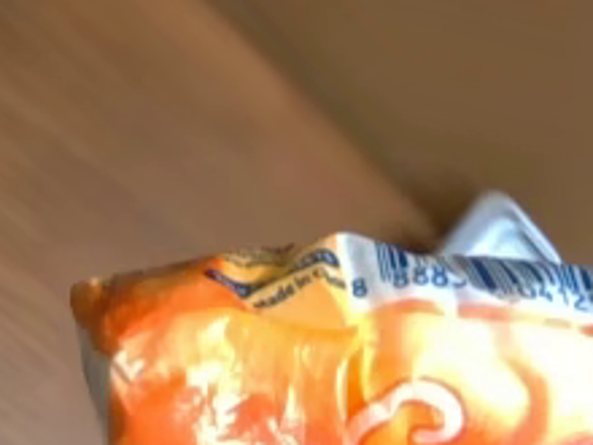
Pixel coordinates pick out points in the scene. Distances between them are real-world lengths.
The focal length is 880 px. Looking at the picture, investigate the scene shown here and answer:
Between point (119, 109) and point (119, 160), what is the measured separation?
3.6cm

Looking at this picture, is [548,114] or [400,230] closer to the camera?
[548,114]

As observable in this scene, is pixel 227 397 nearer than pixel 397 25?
Yes

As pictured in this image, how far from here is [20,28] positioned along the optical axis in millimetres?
532

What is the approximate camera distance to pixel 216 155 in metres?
0.591

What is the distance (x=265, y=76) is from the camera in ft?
2.123

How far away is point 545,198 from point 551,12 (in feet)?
0.478

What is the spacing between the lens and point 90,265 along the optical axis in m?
0.500

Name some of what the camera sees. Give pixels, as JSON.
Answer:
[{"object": "barcode", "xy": [513, 284]}]

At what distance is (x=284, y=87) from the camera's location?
0.654 m

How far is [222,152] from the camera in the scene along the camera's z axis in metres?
0.594

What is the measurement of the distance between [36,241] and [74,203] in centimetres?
3.6

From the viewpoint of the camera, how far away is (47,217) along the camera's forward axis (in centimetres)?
49.5

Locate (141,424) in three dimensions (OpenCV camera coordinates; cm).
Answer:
(-1.4, 1.9, 7.9)

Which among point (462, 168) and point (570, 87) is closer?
point (570, 87)

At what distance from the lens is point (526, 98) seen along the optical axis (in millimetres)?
600

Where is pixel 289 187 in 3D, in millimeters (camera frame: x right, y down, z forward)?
(-6, -24, 621)

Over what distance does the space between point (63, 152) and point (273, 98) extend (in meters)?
0.182
